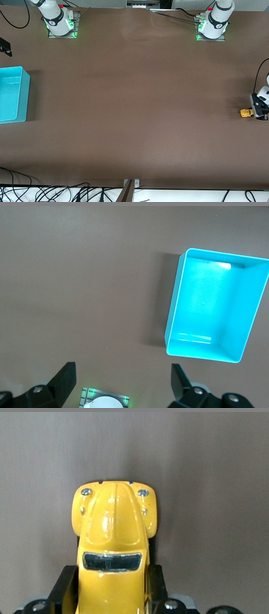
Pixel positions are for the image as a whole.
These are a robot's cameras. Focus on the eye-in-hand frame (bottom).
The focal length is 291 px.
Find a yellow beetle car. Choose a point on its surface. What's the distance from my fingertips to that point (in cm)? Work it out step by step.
Where the fingertips would meet: at (112, 581), depth ~ 16.4 cm
Yellow beetle car: at (111, 569), depth ~ 14.6 cm
Forward = object depth - fingertip depth = 14.6 - 16.4 = -1.8 cm
Right of the fingertips ~ 0.1 cm
Down from the fingertips ~ -1.3 cm
Total distance = sqrt(forward**2 + right**2 + down**2) = sqrt((-1.8)**2 + 0.1**2 + (-1.3)**2) = 2.2 cm
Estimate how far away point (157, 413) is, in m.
0.168
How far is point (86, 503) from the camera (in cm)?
15.8
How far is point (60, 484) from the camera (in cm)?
17.2
